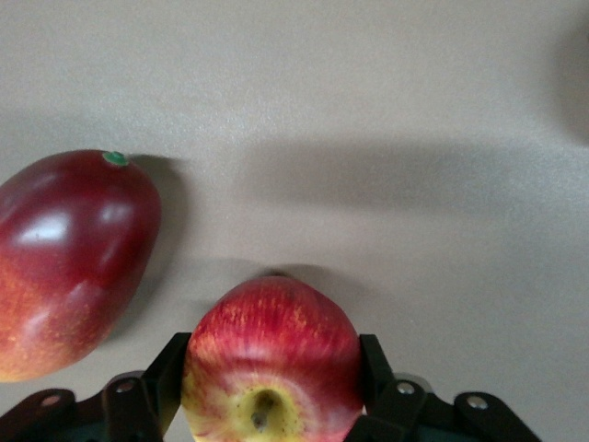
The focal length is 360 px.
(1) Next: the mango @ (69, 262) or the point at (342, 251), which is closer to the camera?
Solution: the mango @ (69, 262)
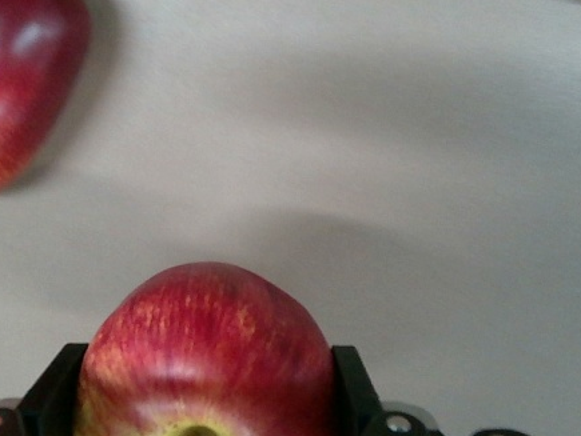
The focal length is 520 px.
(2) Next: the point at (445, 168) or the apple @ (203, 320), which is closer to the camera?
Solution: the apple @ (203, 320)
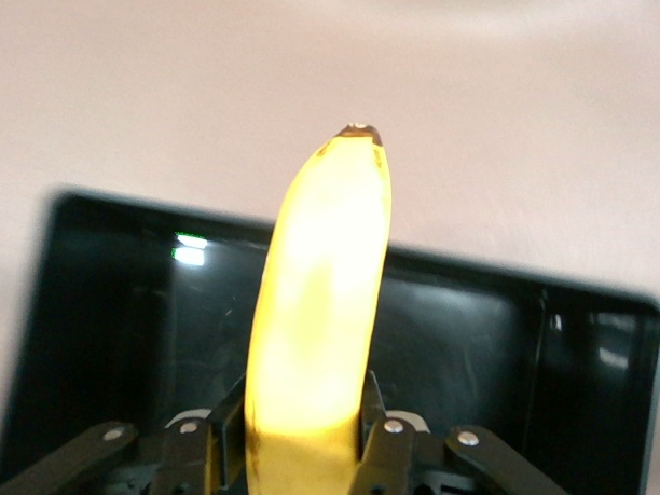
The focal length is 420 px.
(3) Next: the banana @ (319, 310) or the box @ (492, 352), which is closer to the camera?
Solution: the banana
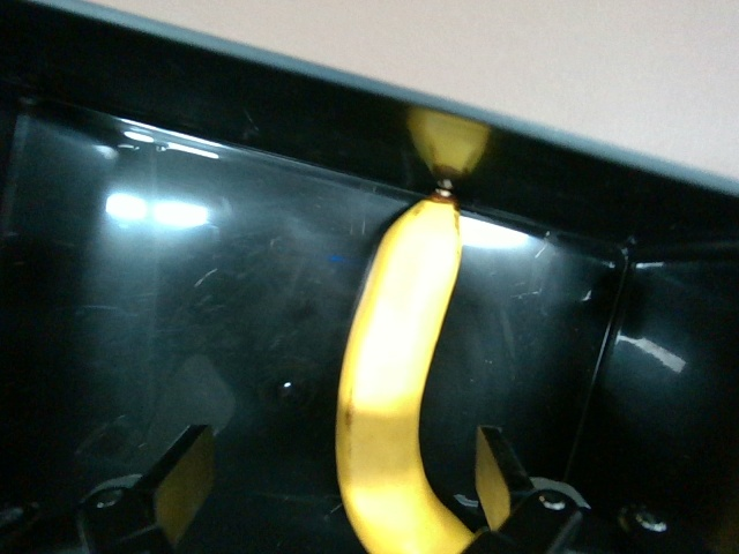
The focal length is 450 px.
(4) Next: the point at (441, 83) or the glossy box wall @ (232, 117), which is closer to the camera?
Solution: the glossy box wall @ (232, 117)
